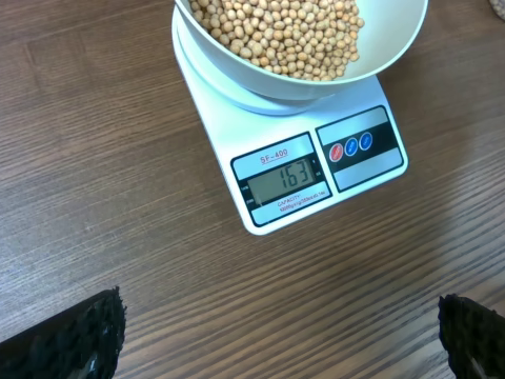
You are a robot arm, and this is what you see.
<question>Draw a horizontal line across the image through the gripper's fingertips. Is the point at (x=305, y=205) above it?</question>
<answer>Yes.</answer>
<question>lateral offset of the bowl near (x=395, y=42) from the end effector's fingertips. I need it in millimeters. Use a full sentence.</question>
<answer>The off-center distance of the bowl near (x=395, y=42) from the gripper centerline is 69 millimeters right.</answer>
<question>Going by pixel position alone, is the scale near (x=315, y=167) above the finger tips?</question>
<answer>Yes.</answer>
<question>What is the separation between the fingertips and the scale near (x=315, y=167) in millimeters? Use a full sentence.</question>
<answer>The distance from the fingertips to the scale near (x=315, y=167) is 184 millimeters.</answer>
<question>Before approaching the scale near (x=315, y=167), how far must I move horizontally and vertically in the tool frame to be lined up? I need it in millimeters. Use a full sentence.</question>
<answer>It's 20 millimeters right and 31 millimeters down in the gripper's frame.</answer>
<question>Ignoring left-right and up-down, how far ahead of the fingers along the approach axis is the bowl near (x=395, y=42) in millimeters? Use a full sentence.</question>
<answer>The forward offset of the bowl near (x=395, y=42) from the gripper's fingertips along the approach axis is 171 millimeters.</answer>
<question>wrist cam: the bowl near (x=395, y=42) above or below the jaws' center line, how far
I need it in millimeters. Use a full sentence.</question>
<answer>In the gripper's frame, the bowl near (x=395, y=42) sits relative to its pointing line, up or down, at 61 millimeters up.</answer>
